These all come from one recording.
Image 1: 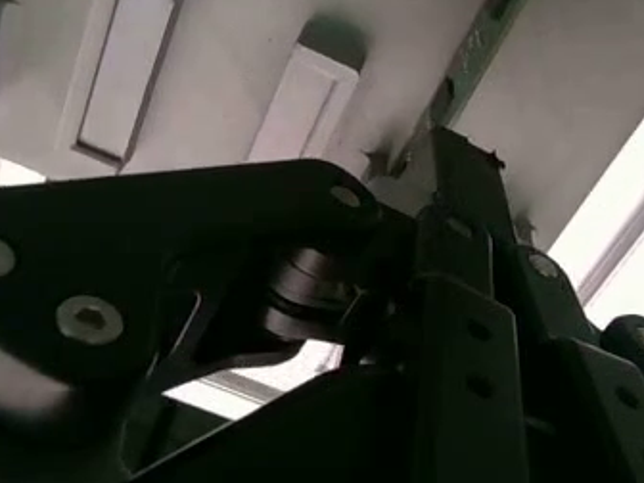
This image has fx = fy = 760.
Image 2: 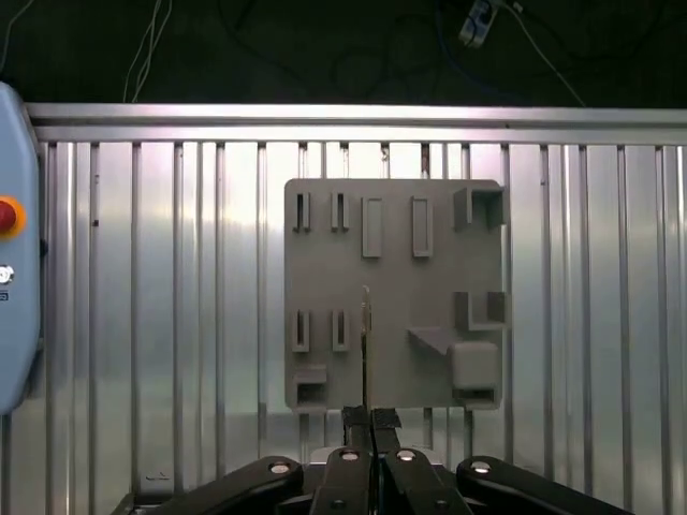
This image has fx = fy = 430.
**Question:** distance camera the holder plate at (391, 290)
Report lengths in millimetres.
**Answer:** 402 mm

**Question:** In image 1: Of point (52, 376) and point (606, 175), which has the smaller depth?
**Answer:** point (52, 376)

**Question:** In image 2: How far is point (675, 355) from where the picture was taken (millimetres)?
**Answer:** 420 mm

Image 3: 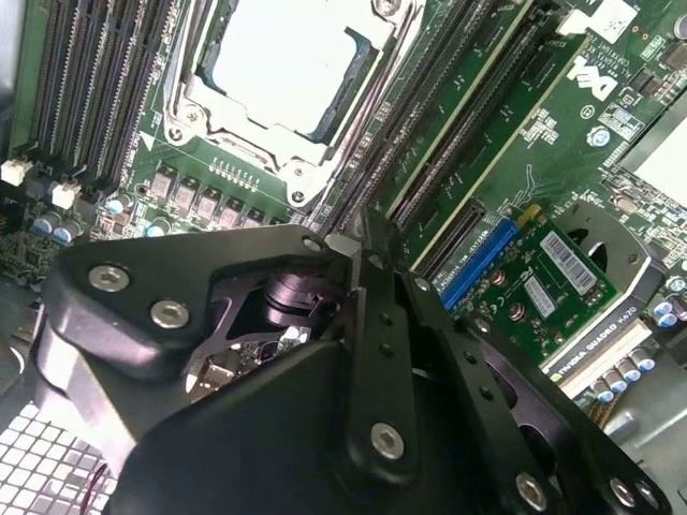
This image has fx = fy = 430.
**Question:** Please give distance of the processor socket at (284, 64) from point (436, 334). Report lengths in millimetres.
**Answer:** 109 mm

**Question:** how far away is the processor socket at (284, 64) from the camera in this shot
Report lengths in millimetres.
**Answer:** 153 mm

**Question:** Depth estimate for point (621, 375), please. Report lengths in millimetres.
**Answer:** 223 mm

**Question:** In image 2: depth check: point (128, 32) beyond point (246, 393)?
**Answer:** yep

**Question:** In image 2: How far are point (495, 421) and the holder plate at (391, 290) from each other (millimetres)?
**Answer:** 164 mm

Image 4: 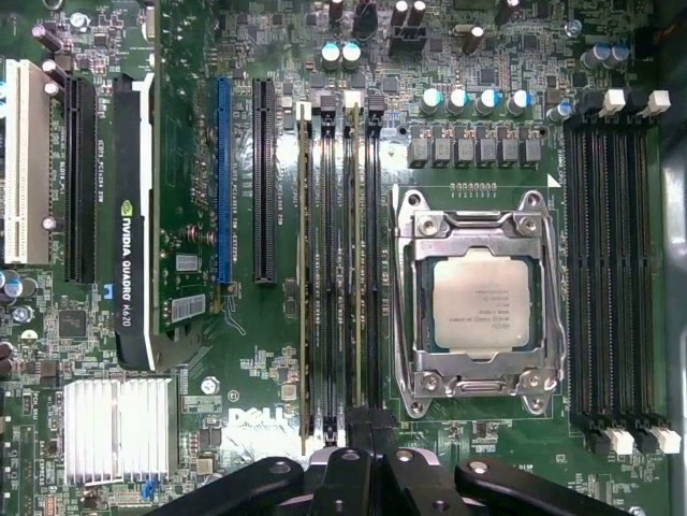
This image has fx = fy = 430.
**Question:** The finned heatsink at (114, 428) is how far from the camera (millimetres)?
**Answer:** 179 mm

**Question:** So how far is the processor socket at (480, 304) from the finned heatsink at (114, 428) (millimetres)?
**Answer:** 166 mm

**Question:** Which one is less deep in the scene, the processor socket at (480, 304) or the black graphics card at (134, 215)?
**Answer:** the black graphics card

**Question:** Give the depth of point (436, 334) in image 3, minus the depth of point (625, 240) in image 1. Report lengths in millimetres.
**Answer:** -117 mm

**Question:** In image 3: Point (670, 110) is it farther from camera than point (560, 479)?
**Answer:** yep

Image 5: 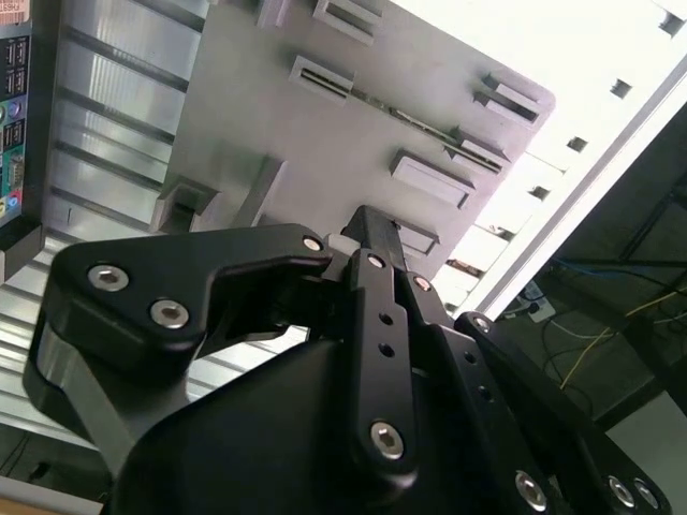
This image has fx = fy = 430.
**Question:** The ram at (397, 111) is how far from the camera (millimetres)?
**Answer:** 272 mm

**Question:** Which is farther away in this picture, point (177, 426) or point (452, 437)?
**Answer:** point (452, 437)

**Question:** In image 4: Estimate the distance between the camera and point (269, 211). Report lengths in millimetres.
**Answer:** 190 mm

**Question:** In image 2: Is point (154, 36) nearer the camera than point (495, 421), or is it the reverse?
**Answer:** point (495, 421)

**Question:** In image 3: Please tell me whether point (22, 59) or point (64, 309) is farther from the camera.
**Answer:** point (22, 59)

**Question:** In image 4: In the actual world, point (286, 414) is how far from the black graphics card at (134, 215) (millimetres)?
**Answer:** 112 mm

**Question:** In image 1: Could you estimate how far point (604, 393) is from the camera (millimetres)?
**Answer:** 91 mm

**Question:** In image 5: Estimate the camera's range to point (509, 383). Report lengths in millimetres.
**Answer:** 108 mm

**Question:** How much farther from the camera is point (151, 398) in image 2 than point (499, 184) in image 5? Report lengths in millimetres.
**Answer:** 102 mm

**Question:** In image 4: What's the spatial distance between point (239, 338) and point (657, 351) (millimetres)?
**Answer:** 193 mm

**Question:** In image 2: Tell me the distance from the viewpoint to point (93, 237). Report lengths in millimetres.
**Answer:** 404 mm

